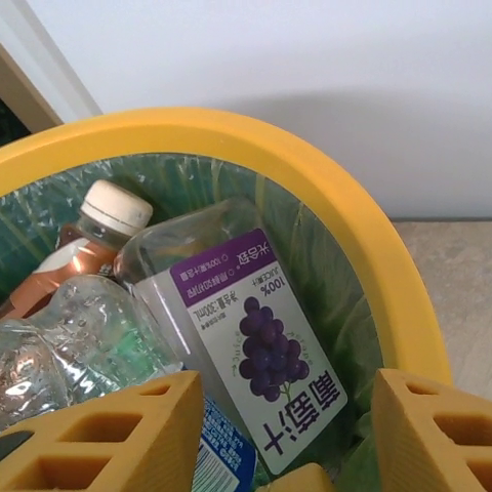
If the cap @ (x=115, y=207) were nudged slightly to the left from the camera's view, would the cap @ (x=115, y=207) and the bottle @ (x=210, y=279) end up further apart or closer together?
further apart

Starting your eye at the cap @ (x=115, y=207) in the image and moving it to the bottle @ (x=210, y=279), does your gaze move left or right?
right

